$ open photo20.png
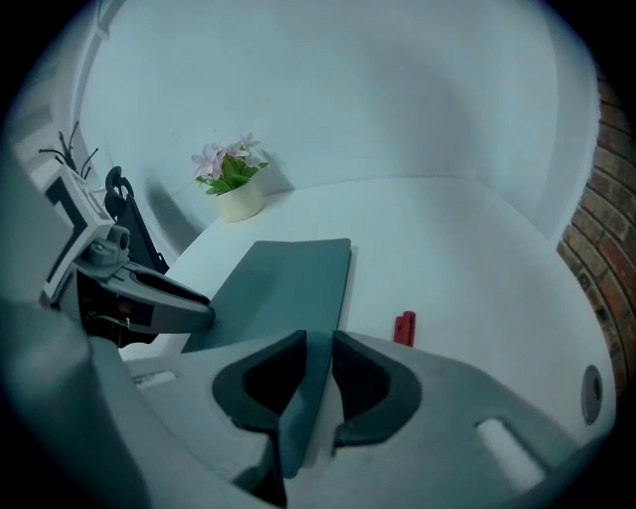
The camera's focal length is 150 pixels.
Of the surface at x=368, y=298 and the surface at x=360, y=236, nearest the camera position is the surface at x=368, y=298.
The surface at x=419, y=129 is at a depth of 26.1 cm.
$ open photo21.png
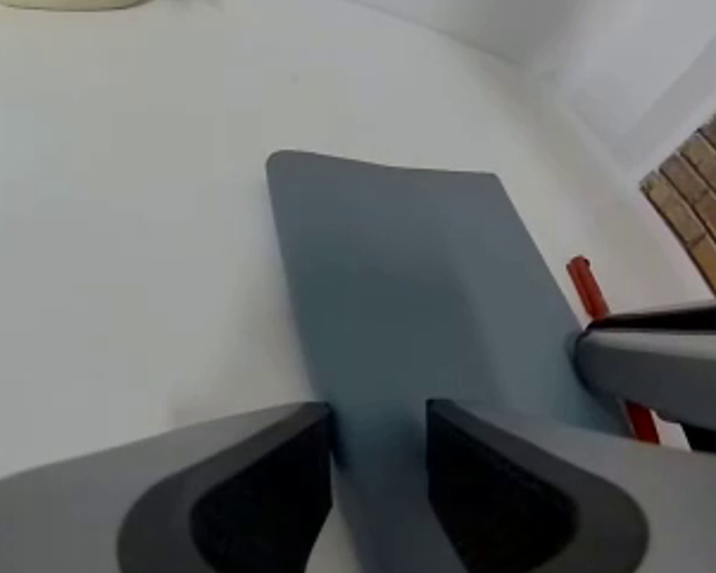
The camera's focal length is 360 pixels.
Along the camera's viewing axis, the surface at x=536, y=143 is 32.9 cm out.
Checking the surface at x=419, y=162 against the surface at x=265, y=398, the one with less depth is the surface at x=265, y=398.
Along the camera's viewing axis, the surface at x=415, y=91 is 27.8 cm out.
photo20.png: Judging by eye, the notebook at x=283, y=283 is 15.7 cm from the camera.
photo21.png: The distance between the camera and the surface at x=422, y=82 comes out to 29.5 cm.
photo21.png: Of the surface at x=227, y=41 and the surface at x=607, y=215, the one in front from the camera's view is the surface at x=227, y=41.
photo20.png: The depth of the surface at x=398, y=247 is 18.0 cm.
